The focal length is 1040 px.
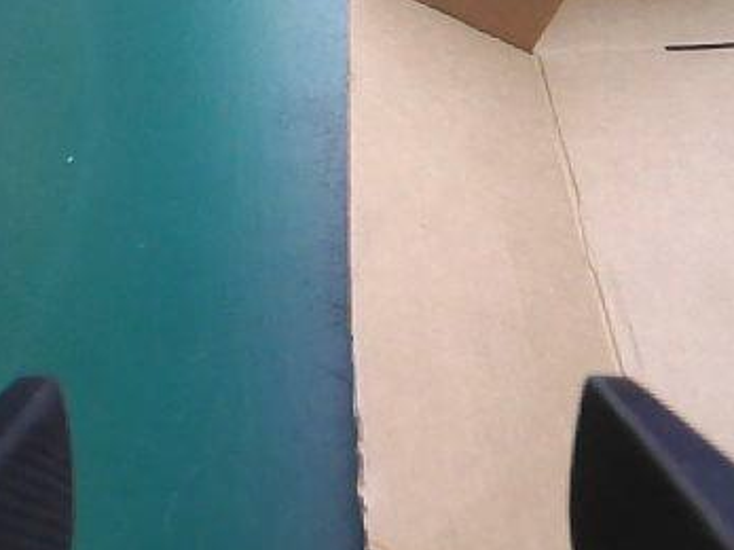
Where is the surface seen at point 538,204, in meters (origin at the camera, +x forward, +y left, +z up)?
(0.400, -0.065, 0.027)

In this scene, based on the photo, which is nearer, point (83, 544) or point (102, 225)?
point (83, 544)

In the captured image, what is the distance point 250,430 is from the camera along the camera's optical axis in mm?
340

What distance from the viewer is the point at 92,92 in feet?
1.551

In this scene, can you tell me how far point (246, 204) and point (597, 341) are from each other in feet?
0.480

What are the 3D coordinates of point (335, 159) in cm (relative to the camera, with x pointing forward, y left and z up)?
(43.4, 1.3, 4.8)

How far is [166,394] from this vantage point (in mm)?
351

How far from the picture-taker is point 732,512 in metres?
0.091

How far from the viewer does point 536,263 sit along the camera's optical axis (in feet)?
1.223

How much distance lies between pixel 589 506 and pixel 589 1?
1.430ft

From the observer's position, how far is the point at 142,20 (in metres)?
0.516

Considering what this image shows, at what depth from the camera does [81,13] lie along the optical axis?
523 mm

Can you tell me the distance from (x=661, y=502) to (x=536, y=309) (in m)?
0.260

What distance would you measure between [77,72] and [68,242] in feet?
0.387

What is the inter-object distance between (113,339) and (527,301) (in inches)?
5.68

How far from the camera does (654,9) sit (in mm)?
504

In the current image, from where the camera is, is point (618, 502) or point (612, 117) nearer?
point (618, 502)

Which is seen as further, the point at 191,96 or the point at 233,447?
the point at 191,96

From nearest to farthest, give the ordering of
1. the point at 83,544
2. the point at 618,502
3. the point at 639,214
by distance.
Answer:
the point at 618,502 < the point at 83,544 < the point at 639,214

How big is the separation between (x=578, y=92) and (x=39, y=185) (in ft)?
0.772

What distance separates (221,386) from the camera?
0.353m

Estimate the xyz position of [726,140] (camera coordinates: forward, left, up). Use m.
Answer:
(0.433, -0.147, 0.055)

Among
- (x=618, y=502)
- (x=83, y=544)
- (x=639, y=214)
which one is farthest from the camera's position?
(x=639, y=214)
